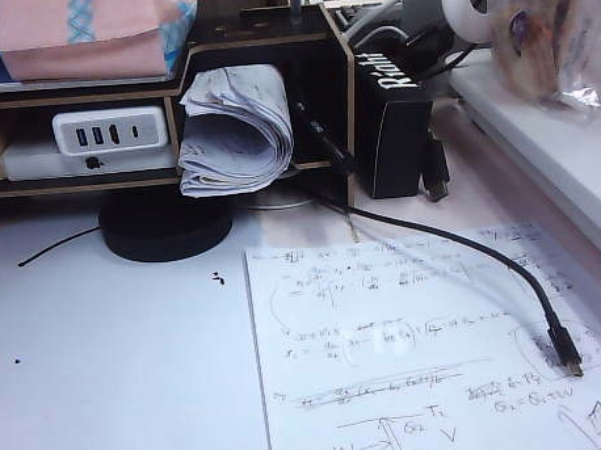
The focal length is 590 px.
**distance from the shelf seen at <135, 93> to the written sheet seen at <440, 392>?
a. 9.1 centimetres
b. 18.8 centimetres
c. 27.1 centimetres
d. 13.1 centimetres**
c. 27.1 centimetres

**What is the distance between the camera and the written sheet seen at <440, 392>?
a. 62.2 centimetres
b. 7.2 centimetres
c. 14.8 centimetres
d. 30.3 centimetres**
d. 30.3 centimetres

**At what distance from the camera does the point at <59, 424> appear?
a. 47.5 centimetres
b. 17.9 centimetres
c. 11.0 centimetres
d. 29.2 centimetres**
d. 29.2 centimetres

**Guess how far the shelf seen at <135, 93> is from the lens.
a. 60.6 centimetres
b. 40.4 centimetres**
b. 40.4 centimetres

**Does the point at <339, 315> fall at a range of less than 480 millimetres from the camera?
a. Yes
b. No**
a. Yes

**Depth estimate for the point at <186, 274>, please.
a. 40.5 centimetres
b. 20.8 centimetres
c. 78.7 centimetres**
a. 40.5 centimetres

